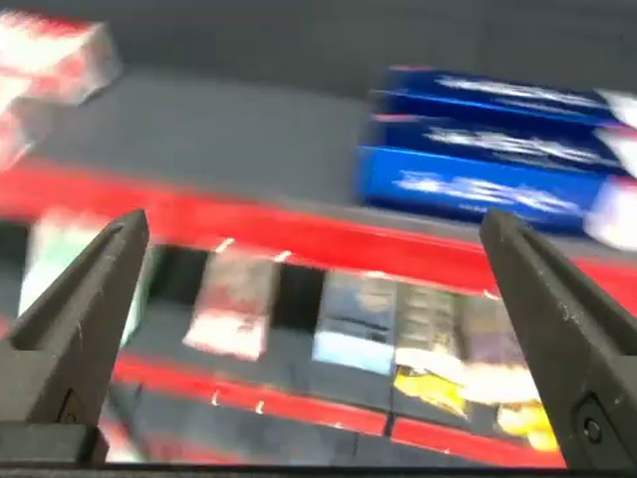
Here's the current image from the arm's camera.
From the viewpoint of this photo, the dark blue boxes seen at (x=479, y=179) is 11.2 inches away.
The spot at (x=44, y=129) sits 14.0 inches from the camera.
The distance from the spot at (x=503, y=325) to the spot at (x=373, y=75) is 17.4 inches.
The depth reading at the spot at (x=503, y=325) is 27.0 inches.
